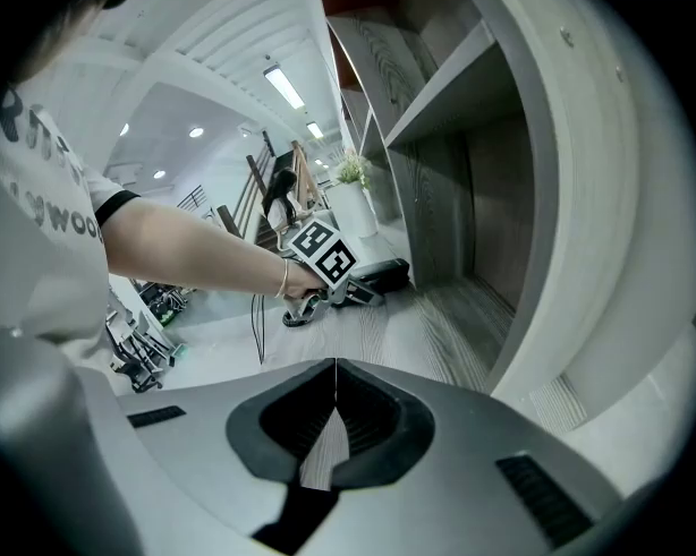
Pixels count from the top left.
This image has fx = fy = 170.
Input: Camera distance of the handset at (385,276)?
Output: 34.5 centimetres.
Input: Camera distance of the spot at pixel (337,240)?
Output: 23.3 centimetres.
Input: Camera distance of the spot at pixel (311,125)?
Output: 284.4 centimetres.
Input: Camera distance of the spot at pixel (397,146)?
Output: 22.0 centimetres.
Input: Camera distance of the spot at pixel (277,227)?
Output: 150.6 centimetres.
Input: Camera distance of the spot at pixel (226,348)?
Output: 155.0 centimetres.
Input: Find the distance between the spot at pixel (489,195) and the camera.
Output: 21.1 centimetres.
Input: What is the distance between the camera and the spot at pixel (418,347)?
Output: 23.4 centimetres.
